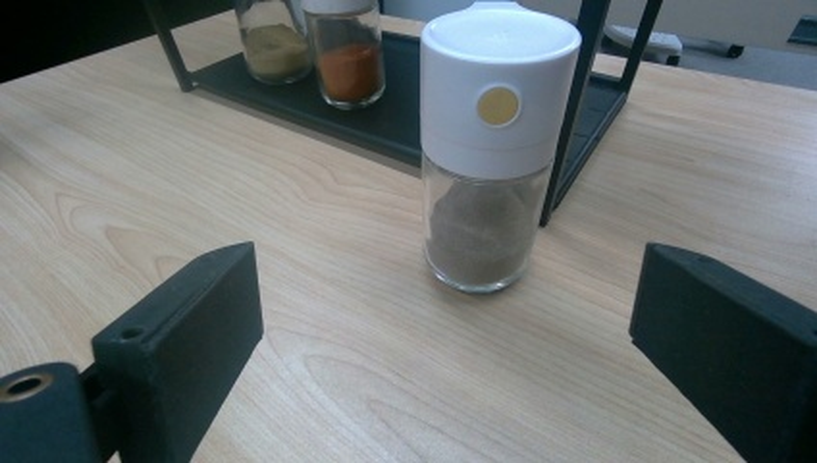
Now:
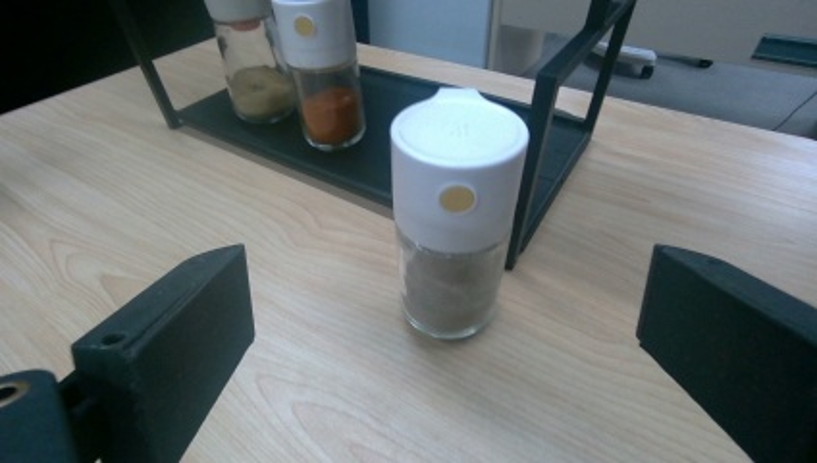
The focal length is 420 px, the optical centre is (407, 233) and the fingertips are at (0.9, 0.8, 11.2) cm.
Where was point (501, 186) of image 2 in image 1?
[549, 94]
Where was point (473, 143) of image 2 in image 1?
[517, 43]
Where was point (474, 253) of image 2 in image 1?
[515, 180]
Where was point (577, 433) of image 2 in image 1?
[624, 394]
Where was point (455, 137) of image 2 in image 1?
[496, 39]
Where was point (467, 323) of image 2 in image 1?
[498, 274]
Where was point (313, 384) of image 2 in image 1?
[327, 338]
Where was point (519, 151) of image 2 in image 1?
[571, 50]
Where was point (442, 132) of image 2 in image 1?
[481, 34]
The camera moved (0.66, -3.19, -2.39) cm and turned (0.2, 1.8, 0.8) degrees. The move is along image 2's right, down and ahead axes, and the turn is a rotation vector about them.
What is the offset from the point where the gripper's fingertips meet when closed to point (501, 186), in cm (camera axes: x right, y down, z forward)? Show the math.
Match in image 1: (549, 94)
Lens distortion: small
Corrected for the turn = (549, 94) rotated by (-0.2, -1.8, -0.8) degrees = (532, 95)
Parallax in y = 95 - 186 = -91 px
Pixels from centre = 95 - 233 = -138 px
Depth = (focal length * move down - pixels from centre * move ahead) / parallax = (420 * (-3.19) - (-138) * (-2.39)) / (-91) = (-1339.8 - 329.82) / (-91) = -1669.62 / (-91) = 18.3 cm
Right of the camera = (x - centre x) * depth / focal length = (501 - 407) * 18.3 / 420 = 4.1 cm
Down from the camera = (y - centre y) * depth / focal length = (186 - 233) * 18.3 / 420 = -2.0 cm
From the fingertips = (right, down, depth) - fingertips = (4.1, -2.0, 18.3) - (0.9, 0.8, 11.2) = (3.2, -2.8, 7.1) cm
Between the fingers? no
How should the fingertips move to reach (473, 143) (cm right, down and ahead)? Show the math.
Match in image 1: (517, 43)
Lens distortion: small
Corrected for the turn = (517, 43) rotated by (-0.2, -1.8, -0.8) degrees = (500, 45)
Parallax in y = 45 - 143 = -98 px
Pixels from centre = 45 - 233 = -188 px
Depth = (focal length * move down - pixels from centre * move ahead) / parallax = (420 * (-3.19) - (-188) * (-2.39)) / (-98) = (-1339.8 - 449.32) / (-98) = -1789.12 / (-98) = 18.3 cm
Right of the camera = (x - centre x) * depth / focal length = (473 - 407) * 18.3 / 420 = 2.9 cm
Down from the camera = (y - centre y) * depth / focal length = (143 - 233) * 18.3 / 420 = -3.9 cm
From the fingertips = (right, down, depth) - fingertips = (2.9, -3.9, 18.3) - (0.9, 0.8, 11.2) = (2.0, -4.7, 7.1) cm
Between the fingers? no
